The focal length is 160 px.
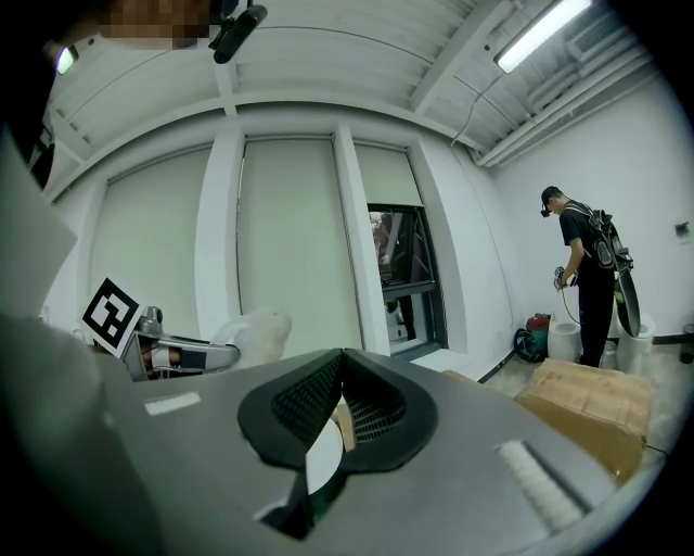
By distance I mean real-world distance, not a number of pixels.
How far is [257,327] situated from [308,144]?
160.2 cm

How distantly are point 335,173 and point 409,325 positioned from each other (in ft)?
5.391

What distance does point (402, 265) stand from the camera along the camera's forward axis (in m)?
1.531

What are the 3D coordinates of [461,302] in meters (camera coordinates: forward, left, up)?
(1.226, -1.001, -0.252)

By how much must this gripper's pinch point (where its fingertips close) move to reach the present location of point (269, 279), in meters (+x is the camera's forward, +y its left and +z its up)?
(0.901, 0.488, 0.011)

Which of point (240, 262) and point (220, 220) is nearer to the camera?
point (220, 220)

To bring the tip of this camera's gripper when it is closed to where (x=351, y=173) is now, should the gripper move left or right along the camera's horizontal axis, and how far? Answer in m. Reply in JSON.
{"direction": "right", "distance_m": 0.054}

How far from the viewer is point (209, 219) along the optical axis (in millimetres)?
817

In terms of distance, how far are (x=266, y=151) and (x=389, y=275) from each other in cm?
154.6

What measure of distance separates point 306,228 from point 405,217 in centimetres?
103.1

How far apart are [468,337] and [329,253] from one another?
138.3 centimetres

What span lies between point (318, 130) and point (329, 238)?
1.055 metres

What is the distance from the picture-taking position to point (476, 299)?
4.100ft

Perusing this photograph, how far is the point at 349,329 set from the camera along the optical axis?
110.5 centimetres

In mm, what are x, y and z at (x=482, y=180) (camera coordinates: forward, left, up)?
(1589, -1781, 1205)

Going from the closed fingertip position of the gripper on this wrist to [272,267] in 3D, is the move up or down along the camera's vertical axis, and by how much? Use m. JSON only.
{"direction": "up", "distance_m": 0.090}

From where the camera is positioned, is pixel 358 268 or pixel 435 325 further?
pixel 435 325

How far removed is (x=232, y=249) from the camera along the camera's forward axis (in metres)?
0.924

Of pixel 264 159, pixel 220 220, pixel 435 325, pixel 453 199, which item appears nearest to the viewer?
pixel 220 220

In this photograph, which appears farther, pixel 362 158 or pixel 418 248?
pixel 418 248

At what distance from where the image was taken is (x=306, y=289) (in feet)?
3.492

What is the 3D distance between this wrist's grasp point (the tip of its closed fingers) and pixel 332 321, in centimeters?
101.6

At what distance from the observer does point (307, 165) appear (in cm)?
119.2

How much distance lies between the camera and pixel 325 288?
1101 mm

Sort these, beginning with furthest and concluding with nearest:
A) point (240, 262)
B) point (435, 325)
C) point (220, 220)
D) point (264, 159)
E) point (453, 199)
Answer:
point (435, 325)
point (453, 199)
point (264, 159)
point (240, 262)
point (220, 220)

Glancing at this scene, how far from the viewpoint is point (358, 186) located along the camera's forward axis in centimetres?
106.5

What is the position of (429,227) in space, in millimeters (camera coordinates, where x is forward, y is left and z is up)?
(1463, -827, 447)
